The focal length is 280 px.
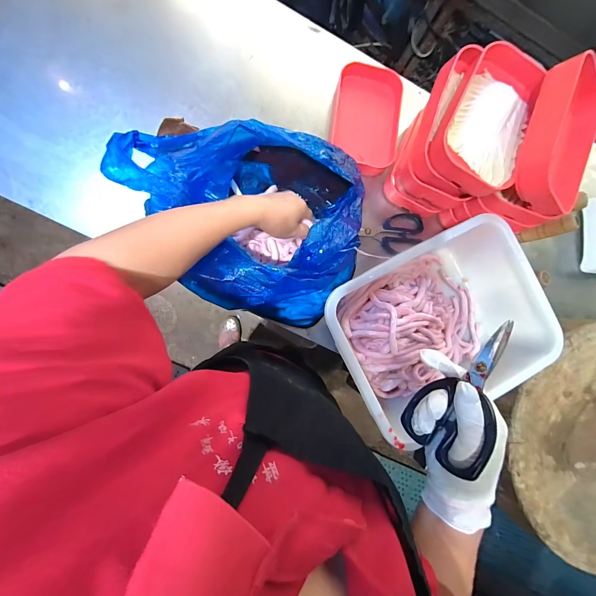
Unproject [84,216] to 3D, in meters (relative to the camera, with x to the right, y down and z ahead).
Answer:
(-0.375, -0.143, 0.484)

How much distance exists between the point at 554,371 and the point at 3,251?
6.008 ft

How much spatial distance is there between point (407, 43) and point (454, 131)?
3.107ft

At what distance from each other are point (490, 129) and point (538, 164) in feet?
0.300

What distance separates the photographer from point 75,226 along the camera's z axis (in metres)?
0.478

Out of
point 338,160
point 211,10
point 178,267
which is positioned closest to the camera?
point 178,267

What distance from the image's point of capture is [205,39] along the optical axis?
49.5cm

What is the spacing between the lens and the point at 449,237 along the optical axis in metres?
0.420

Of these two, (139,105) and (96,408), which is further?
(139,105)

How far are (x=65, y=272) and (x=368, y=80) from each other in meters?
0.570

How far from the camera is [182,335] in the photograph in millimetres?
1224

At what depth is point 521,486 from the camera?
0.437 meters

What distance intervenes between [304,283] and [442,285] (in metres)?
0.300

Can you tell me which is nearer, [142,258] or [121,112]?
[142,258]

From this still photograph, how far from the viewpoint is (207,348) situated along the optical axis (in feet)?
3.938

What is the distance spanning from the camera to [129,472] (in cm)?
13.8

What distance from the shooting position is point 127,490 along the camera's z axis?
0.132 metres

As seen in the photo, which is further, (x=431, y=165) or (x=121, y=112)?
(x=121, y=112)

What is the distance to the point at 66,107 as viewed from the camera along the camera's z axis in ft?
1.501

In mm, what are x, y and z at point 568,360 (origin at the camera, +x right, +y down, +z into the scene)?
(449, 105, 458)

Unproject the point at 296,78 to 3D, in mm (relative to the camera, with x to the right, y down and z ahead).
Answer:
(-3, -416, 523)

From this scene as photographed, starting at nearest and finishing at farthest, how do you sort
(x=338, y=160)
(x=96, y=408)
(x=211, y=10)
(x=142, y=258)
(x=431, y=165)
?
(x=96, y=408)
(x=142, y=258)
(x=431, y=165)
(x=338, y=160)
(x=211, y=10)

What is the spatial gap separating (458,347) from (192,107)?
0.646 m
